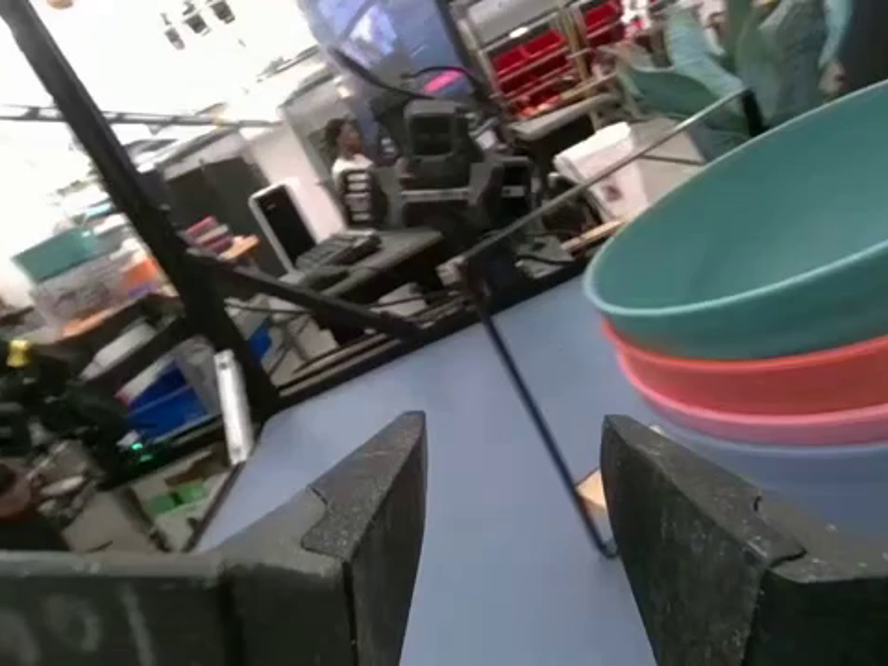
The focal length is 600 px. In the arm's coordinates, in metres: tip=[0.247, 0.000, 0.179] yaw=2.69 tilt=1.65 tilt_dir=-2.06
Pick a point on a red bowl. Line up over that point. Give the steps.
Red bowl: at (879, 370)
Where the gripper would land: below the picture
Offset right in the picture ≈ 0.089 m
Offset up in the picture ≈ 0.048 m
Picture right, in the arm's axes = (cos(yaw), sin(yaw)) = (cos(2.69), sin(2.69)) = (-0.900, 0.436)
Picture up, in the arm's axes = (-sin(yaw), cos(yaw)) = (-0.436, -0.900)
Move = offset right × picture right + offset up × picture up = 0.089 × (-0.900, 0.436) + 0.048 × (-0.436, -0.900) = (-0.101, -0.004) m
Target = tip + move = (0.247, 0.000) + (-0.101, -0.004) = (0.146, -0.004) m
Length of the move = √((-0.101)² + (-0.004)²) = 0.101 m
Lined up to begin with (within 0.02 m)? 0.101 ≥ 0.02, so no
